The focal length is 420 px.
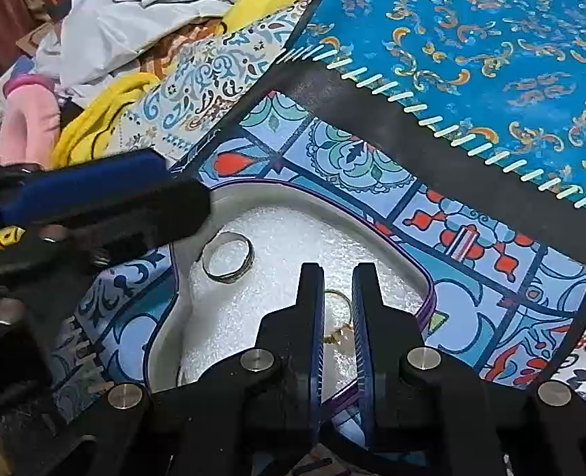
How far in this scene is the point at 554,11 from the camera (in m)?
0.239

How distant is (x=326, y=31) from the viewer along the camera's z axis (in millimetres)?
232

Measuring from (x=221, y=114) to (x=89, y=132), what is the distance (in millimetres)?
334

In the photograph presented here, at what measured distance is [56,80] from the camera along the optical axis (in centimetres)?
58.7

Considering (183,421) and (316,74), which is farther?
(316,74)

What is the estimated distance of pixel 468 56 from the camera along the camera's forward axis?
21.8 centimetres

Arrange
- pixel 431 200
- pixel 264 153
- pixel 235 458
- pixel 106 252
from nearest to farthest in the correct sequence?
pixel 235 458
pixel 106 252
pixel 431 200
pixel 264 153

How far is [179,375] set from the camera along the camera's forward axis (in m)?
0.143

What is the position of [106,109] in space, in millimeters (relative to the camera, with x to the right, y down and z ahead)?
(-251, -161, 502)

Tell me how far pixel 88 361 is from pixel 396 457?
137 millimetres

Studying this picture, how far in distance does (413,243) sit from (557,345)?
0.076 metres

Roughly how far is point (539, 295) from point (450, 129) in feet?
0.317

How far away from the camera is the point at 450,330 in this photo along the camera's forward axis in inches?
6.11

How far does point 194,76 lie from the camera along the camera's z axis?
0.278 m

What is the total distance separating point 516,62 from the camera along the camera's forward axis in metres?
0.206

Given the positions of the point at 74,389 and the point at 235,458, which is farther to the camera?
the point at 74,389

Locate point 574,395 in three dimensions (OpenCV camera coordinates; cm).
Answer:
(5.3, 3.3, 6.4)
